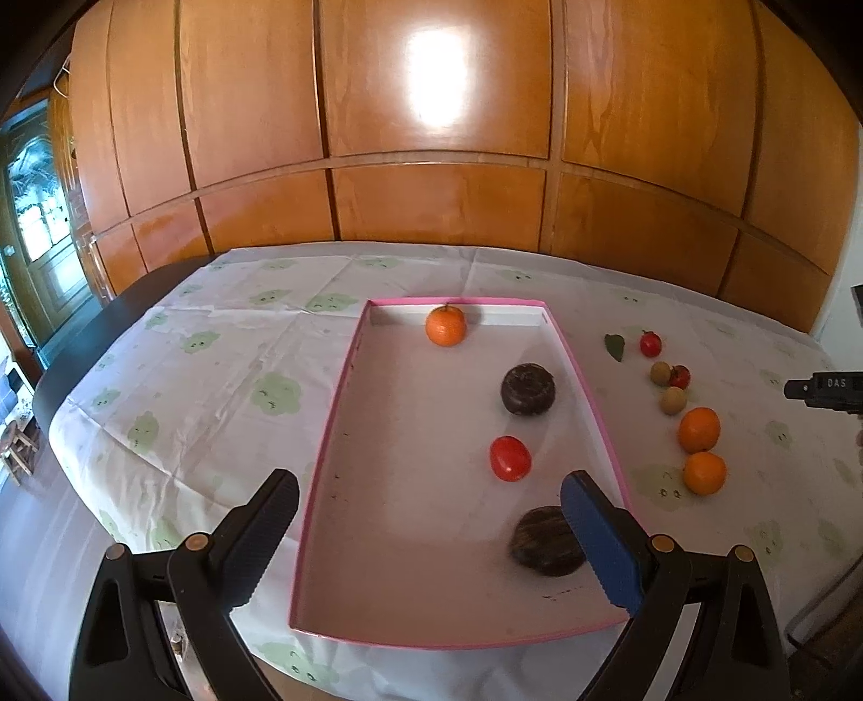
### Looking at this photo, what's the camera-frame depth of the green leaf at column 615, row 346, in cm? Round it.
32 cm.

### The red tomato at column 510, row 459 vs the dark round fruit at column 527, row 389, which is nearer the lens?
The red tomato.

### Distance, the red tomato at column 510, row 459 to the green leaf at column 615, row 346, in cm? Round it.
21 cm.

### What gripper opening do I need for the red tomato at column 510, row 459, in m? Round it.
0.03 m.

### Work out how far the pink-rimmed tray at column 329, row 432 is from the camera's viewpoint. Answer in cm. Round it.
22 cm.

